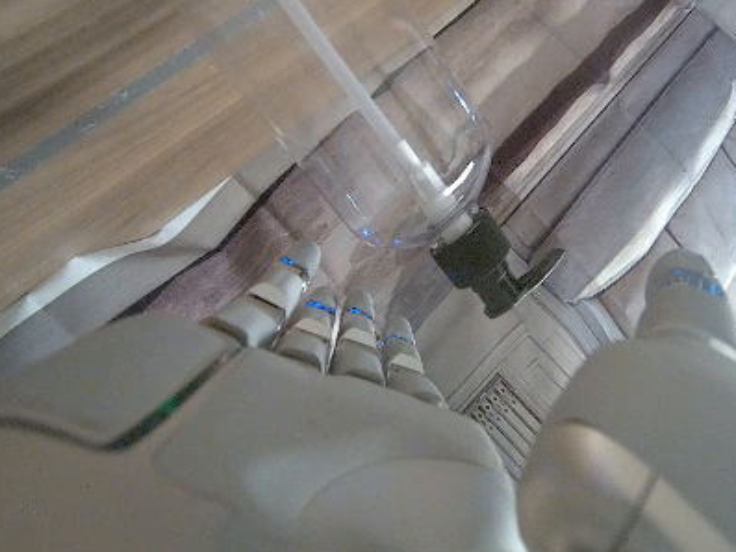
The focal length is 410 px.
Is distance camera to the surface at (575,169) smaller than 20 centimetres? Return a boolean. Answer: false
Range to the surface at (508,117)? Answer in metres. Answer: roughly 0.535 metres
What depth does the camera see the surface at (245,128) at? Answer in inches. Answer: roughly 16.2 inches
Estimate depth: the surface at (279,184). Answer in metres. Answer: roughly 0.523 metres
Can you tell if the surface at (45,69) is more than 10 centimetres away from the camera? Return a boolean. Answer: true
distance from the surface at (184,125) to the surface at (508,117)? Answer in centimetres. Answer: roughly 40.0 centimetres
